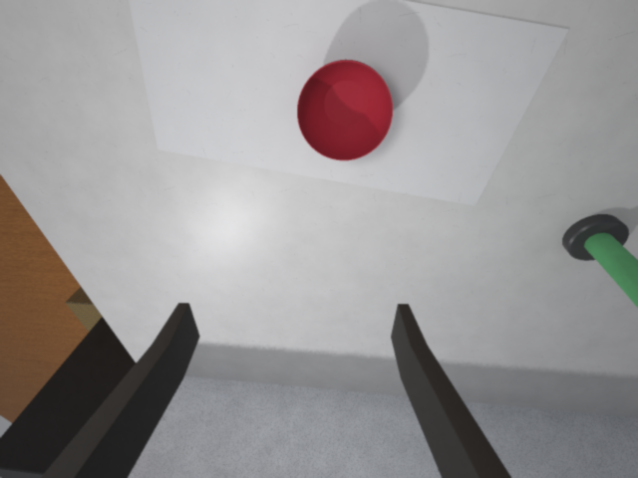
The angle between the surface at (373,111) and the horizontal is 41°.
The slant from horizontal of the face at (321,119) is 41°.
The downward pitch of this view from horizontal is 52°.
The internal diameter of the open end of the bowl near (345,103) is 12.6 centimetres.
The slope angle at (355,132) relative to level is 42°.
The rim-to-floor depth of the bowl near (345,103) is 5.9 centimetres.
